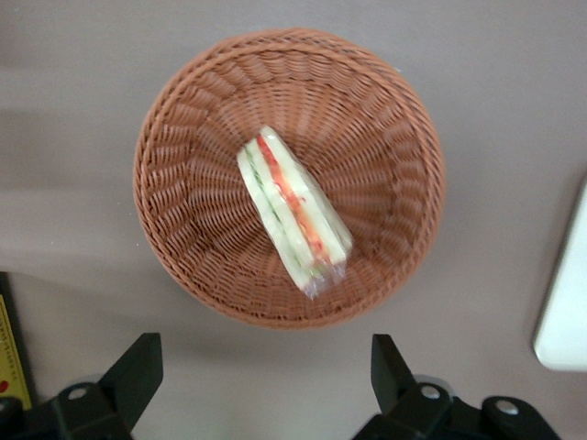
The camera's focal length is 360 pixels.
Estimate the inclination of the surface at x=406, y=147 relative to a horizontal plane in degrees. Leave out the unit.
64
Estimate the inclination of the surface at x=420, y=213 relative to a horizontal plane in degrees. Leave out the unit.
68
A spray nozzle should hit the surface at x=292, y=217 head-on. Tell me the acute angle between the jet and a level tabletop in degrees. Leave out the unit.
49
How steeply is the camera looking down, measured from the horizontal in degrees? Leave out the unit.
69
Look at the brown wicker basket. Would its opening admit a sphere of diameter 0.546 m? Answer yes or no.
No.
